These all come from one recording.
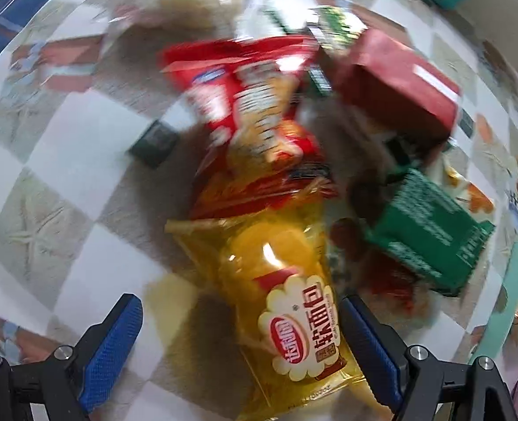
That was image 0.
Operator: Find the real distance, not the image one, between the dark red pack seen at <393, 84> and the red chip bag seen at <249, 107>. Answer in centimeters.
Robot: Around 6.5 cm
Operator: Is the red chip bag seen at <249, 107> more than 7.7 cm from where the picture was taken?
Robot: Yes
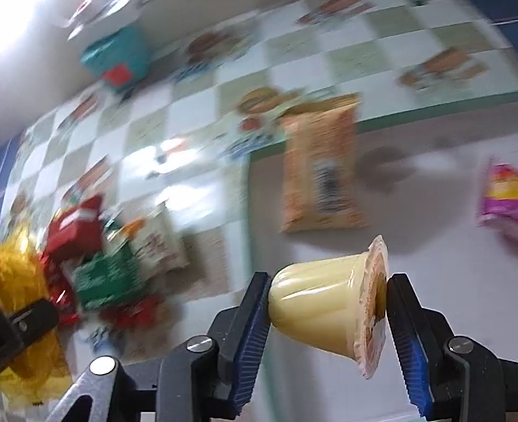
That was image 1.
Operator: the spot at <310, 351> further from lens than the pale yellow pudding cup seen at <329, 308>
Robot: Yes
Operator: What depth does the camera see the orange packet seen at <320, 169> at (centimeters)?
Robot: Around 23.0 cm
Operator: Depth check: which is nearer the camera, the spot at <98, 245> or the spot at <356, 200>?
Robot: The spot at <356, 200>
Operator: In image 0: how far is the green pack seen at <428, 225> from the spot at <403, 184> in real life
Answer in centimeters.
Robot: Around 2.4 cm
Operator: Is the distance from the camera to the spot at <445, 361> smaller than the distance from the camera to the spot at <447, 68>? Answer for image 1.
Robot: Yes
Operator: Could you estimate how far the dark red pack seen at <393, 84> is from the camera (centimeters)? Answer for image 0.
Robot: Around 9.8 cm
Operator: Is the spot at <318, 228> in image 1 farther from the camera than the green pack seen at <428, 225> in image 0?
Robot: Yes
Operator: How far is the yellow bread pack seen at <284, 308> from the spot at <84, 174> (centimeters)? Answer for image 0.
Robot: Around 11.9 cm
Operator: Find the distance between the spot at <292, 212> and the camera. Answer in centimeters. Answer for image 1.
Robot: Around 24.6 cm
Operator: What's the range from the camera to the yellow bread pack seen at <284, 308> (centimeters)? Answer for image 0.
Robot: Around 9.2 cm
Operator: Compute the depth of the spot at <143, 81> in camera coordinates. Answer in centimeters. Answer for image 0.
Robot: Around 13.2 cm
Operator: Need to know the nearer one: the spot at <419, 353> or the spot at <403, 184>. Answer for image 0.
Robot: The spot at <419, 353>
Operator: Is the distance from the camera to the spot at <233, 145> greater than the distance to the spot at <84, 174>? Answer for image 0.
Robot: No
